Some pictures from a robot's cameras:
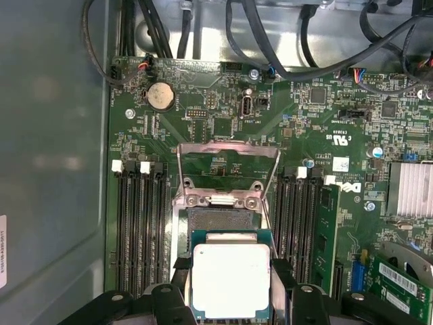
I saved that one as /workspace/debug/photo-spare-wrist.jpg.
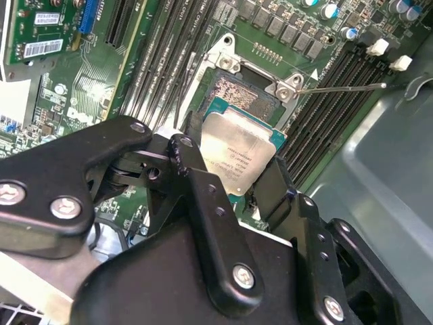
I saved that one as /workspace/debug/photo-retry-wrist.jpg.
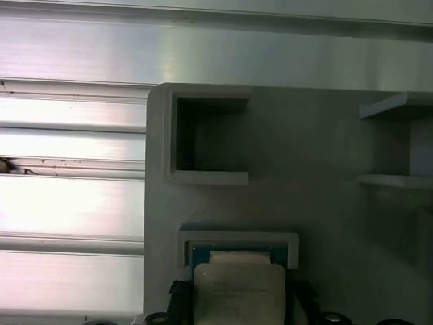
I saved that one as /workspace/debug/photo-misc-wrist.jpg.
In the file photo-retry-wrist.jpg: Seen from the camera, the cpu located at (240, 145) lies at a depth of 0.142 metres.
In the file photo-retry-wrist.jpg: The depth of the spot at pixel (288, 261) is 0.084 metres.
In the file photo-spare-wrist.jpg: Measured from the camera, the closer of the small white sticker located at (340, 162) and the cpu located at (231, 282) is the cpu.
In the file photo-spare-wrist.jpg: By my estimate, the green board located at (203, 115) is 0.211 metres from the camera.
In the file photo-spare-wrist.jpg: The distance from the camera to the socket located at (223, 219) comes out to 0.212 metres.
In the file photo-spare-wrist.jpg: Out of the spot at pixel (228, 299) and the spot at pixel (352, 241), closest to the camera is the spot at pixel (228, 299).
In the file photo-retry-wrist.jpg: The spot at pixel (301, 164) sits 0.222 metres from the camera.
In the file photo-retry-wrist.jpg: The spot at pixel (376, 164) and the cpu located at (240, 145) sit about 0.107 metres from each other.
